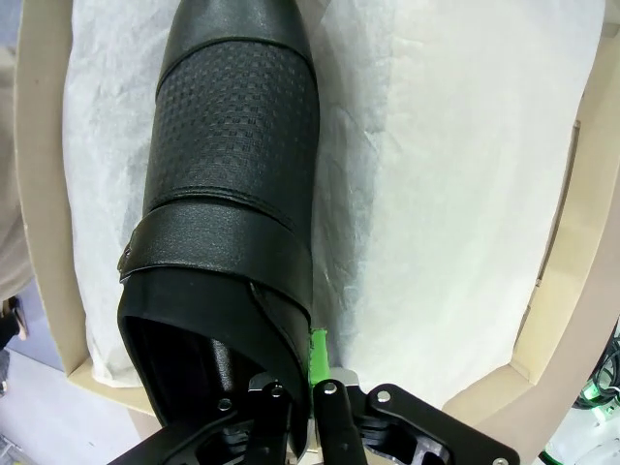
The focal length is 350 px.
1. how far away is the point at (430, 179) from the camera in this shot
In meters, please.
0.149
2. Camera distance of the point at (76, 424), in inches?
81.3
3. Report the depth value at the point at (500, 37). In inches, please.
5.6
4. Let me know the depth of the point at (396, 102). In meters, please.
0.127
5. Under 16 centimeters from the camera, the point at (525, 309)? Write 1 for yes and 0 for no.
0
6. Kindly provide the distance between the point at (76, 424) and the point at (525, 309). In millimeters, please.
3039
